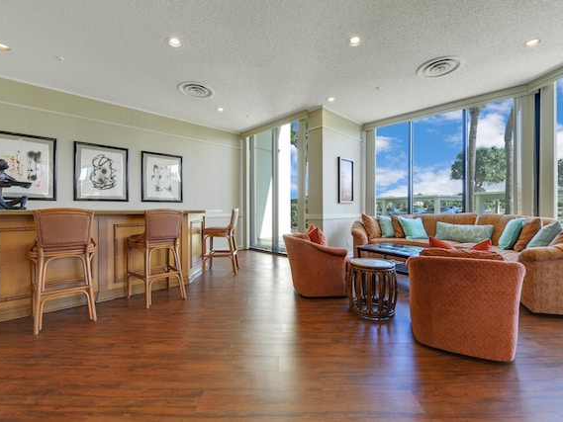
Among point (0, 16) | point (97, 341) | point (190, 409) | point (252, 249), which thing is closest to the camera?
point (190, 409)

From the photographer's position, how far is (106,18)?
252 cm

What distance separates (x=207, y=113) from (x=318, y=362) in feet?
16.0

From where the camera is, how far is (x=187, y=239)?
3.55 metres

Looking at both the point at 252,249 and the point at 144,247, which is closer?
the point at 144,247

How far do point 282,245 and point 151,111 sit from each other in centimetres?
392

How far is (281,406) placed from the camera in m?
1.38

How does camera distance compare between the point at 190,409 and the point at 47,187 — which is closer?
the point at 190,409

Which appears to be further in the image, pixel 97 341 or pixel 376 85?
pixel 376 85

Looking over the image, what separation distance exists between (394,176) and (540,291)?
3.56 metres

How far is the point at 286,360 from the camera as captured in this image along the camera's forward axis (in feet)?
5.89

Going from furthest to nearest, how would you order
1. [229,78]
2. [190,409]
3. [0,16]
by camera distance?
1. [229,78]
2. [0,16]
3. [190,409]

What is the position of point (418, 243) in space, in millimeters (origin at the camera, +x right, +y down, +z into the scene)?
(2267, 543, 4228)

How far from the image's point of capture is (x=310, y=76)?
3664 millimetres

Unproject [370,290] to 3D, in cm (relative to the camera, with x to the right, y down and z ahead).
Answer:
(85, 76, 244)

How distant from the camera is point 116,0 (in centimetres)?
231

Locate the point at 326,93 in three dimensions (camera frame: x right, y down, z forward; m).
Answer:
(0.74, -1.94, 4.25)

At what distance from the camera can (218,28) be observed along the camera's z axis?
2.66 metres

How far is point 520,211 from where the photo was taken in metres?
4.10

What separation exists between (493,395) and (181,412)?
1.71m

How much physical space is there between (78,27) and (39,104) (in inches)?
84.6

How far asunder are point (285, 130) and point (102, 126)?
3686 millimetres

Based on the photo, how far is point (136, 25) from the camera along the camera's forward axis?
8.60 feet
